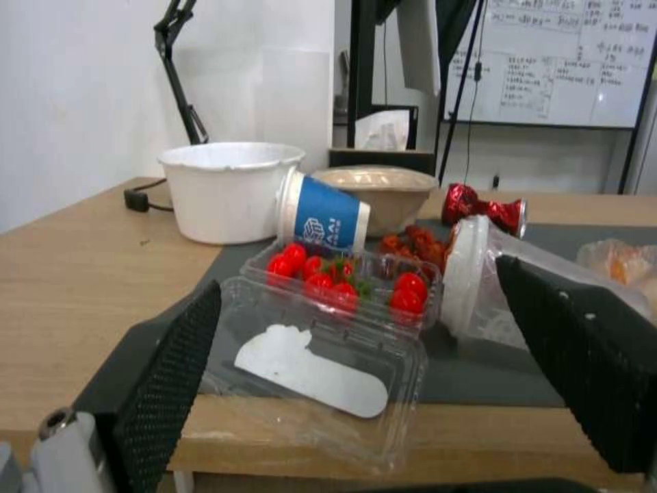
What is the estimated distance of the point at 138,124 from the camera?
2.617ft

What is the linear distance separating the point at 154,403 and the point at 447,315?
247mm

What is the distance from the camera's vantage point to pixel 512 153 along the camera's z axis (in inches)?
112.91

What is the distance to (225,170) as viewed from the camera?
42.9 cm

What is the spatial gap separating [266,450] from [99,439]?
0.515ft

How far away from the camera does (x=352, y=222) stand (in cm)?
43.4

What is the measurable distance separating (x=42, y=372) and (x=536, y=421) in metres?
0.367

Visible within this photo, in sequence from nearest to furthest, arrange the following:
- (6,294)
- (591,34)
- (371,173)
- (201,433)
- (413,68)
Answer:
(201,433)
(6,294)
(371,173)
(413,68)
(591,34)

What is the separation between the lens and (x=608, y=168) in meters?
2.908

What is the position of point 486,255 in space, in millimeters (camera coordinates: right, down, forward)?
(123, 2, 264)

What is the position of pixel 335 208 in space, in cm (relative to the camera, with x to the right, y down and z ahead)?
(0.7, -4.2, 43.3)

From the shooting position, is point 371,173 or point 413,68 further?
point 413,68

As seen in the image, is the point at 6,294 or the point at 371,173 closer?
the point at 6,294

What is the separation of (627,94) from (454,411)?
323.9cm

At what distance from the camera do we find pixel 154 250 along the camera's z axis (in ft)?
1.511

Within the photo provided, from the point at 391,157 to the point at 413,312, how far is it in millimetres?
438

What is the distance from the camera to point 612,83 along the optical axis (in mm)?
2449

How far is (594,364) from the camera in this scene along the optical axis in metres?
0.078

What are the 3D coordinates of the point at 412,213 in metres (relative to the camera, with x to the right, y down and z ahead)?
(0.125, -0.044, 0.511)

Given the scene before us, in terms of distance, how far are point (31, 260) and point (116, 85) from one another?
48.5 centimetres

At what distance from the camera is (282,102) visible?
0.739 meters

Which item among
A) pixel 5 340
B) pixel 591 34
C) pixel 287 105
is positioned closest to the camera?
pixel 5 340

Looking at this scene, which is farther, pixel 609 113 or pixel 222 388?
pixel 609 113
